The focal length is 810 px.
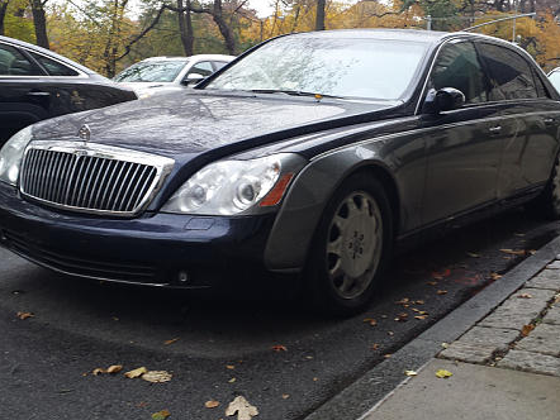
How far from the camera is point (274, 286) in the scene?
3799 mm

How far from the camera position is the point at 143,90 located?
522 inches

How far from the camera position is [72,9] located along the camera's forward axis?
23.0m

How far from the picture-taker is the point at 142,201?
12.3 feet

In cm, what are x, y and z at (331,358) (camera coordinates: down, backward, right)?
(67, -369, 23)

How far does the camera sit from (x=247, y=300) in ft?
12.4

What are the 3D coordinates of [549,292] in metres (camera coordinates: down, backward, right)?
(0.48, -4.67, 1.55)

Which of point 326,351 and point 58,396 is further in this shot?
point 326,351

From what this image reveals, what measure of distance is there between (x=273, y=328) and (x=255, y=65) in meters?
2.27

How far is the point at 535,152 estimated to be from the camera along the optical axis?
6592 millimetres

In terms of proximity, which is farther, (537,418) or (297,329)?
(297,329)

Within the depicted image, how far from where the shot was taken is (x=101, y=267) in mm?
3845

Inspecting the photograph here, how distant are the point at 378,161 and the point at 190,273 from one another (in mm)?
1246

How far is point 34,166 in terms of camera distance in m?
4.23

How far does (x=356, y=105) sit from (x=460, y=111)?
99 cm

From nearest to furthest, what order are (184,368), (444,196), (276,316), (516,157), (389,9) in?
(184,368) → (276,316) → (444,196) → (516,157) → (389,9)

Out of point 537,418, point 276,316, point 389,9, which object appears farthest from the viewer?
point 389,9

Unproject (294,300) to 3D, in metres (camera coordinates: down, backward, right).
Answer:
(0.45, -4.07, 0.07)

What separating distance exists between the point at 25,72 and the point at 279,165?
164 inches

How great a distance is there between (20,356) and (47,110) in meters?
3.97

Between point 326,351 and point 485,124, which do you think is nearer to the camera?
point 326,351

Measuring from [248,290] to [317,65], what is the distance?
2086mm

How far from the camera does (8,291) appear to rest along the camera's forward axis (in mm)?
4482
